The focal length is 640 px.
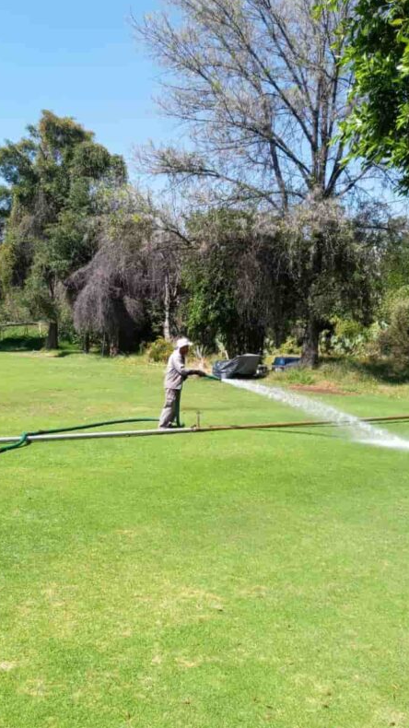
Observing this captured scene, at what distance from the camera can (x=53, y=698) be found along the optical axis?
9.73 ft

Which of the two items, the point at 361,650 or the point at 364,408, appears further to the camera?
the point at 364,408

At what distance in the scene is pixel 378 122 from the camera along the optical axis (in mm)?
4674

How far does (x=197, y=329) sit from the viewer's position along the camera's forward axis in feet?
84.2

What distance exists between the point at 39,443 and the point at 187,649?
595 centimetres

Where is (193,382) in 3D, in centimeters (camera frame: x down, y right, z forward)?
(61, -34, 2039)

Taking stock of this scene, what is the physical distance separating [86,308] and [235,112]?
1236 cm

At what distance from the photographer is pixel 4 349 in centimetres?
3759

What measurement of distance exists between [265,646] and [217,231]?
59.3 feet

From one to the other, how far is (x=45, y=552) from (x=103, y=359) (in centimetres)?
2495

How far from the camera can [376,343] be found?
81.2 ft

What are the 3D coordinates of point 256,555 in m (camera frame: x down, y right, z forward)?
(1.50, 0.41, 5.00)

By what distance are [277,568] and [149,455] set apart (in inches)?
156

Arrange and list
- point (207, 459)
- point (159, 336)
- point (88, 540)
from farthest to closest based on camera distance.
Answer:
point (159, 336), point (207, 459), point (88, 540)

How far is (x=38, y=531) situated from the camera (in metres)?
5.29

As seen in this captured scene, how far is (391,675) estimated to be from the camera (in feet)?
11.0

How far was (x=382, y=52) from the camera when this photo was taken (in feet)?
15.0

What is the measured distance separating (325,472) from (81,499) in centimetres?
323

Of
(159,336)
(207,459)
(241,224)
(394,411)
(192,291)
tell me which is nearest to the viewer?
(207,459)

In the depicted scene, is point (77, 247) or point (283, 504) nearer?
point (283, 504)

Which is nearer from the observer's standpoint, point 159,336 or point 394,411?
point 394,411

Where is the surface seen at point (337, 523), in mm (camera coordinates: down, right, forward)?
(1479, 1230, 5916)

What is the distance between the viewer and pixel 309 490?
710 centimetres
